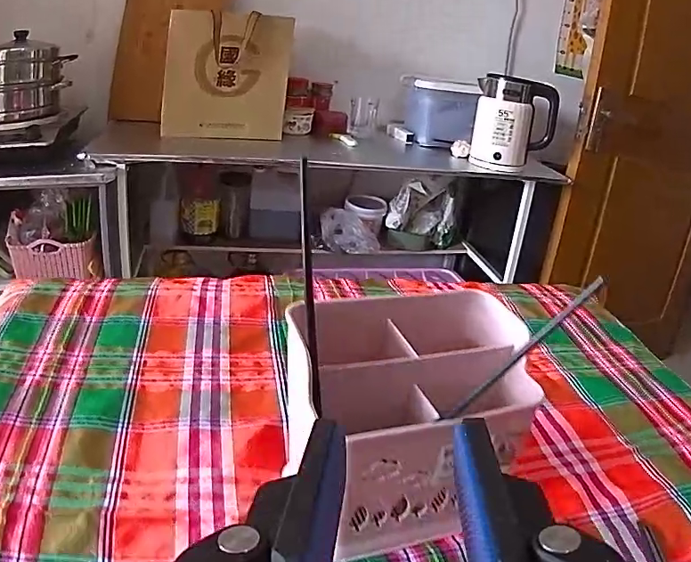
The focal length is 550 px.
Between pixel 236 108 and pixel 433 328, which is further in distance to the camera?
pixel 236 108

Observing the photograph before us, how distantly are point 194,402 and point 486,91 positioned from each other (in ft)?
3.677

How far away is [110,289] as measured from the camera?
60.2 cm

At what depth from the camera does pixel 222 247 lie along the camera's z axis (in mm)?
1553

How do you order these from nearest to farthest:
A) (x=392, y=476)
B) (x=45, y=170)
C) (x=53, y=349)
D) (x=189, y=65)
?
1. (x=392, y=476)
2. (x=53, y=349)
3. (x=45, y=170)
4. (x=189, y=65)

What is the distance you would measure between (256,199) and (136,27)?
0.619 metres

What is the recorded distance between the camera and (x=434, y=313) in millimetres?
378

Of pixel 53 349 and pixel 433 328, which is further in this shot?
pixel 53 349

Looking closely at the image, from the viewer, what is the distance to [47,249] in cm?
113.4

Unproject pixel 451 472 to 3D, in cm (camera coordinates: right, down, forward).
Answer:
(6.4, 11.9, 32.0)

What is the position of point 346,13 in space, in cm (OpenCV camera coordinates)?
(-1.2, -79.5, 149.7)

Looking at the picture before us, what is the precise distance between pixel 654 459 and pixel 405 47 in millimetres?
1458

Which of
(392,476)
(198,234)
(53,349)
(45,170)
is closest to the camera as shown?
(392,476)

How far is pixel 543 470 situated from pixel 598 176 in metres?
1.226

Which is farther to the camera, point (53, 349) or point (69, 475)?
point (53, 349)

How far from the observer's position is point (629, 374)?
0.548 metres

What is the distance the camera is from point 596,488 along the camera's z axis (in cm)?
38.8

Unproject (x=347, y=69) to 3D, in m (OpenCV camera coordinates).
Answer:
(-0.003, -0.638, 1.567)

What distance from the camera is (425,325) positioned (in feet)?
1.240

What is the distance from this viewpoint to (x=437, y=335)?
383mm

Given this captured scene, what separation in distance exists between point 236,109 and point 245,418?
1.037 metres

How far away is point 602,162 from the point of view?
1.386m

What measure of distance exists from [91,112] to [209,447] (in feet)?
4.525
